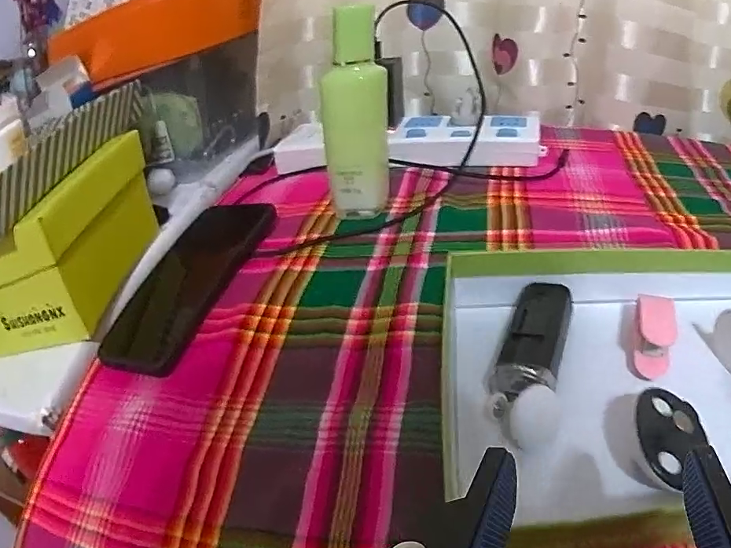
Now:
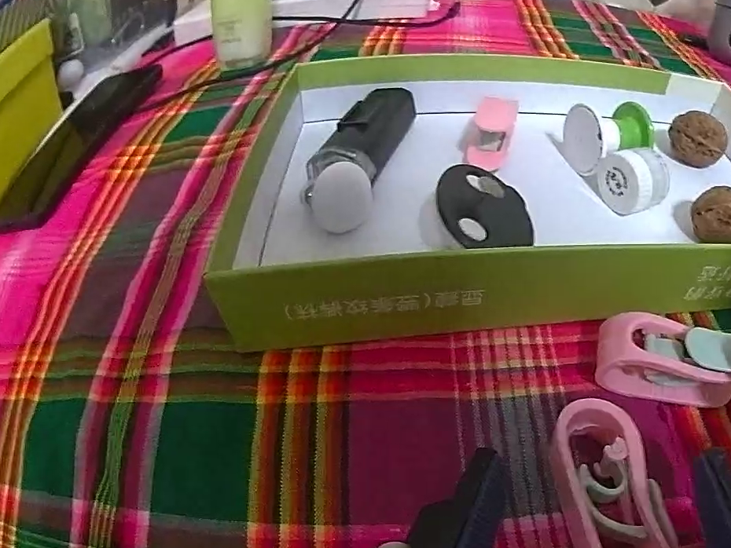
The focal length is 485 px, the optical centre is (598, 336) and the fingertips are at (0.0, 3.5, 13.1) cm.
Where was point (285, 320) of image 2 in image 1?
out of view
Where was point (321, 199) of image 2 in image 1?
[523, 428]
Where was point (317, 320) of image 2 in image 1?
out of view
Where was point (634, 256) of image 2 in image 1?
out of view
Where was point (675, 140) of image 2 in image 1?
out of view
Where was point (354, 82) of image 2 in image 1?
[508, 273]
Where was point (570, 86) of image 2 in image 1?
[707, 274]
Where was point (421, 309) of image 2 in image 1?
[638, 540]
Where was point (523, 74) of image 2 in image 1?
[667, 265]
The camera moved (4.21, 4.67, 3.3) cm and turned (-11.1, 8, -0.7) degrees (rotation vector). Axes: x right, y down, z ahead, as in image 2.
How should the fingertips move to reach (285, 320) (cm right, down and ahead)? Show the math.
Same point in image 1: out of view, so can't triangulate
Depth ≈ 11.8 cm
Right of the camera ≈ -9.0 cm
Down from the camera ≈ -0.5 cm
From the fingertips = (right, down, depth) − fingertips = (-9.0, -0.5, 11.8) − (0.0, 3.5, 13.1) = (-9.0, -4.0, -1.3) cm
Would the fingertips close on that exact spot? no
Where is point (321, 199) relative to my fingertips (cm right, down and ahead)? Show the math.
Same point in image 1: (523, 428)
Lens distortion: too large to triangulate
Depth ≈ 14.6 cm
Right of the camera ≈ -9.8 cm
Down from the camera ≈ -4.9 cm
From the fingertips = (right, down, depth) − fingertips = (-9.8, -4.9, 14.6) − (0.0, 3.5, 13.1) = (-9.8, -8.4, 1.5) cm
Would the fingertips close on that exact spot? no
